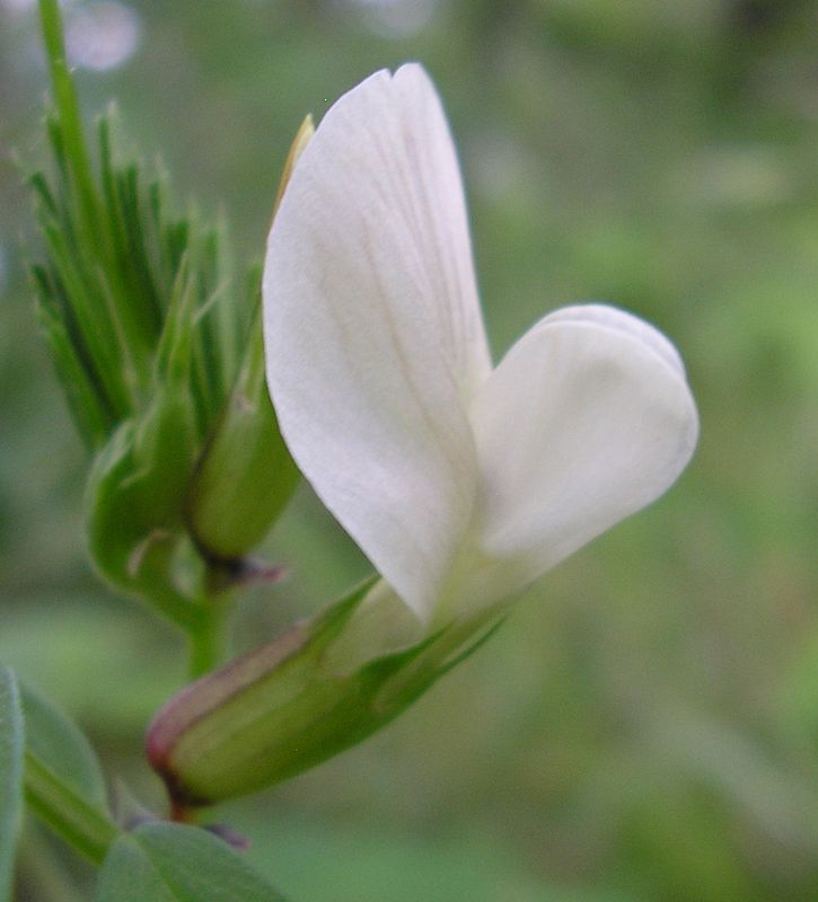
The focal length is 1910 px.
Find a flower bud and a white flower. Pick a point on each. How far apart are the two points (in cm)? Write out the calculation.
Flower bud: at (246, 448), depth ≈ 6.4 cm
White flower: at (431, 371), depth ≈ 6.0 cm
Difference in the image plane ≈ 0.7 cm
Depth difference = 6.4 − 6.0 = 0.4 cm
Distance = √(difference in the image plane² + depth difference²) = √(0.7² + 0.4²) = 0.8 cm
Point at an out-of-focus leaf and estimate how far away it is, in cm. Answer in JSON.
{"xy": [62, 746], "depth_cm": 6.8}
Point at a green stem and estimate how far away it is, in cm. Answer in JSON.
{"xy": [68, 812], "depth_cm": 6.2}
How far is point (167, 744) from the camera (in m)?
0.065
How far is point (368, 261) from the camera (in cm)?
5.8
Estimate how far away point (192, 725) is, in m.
0.065
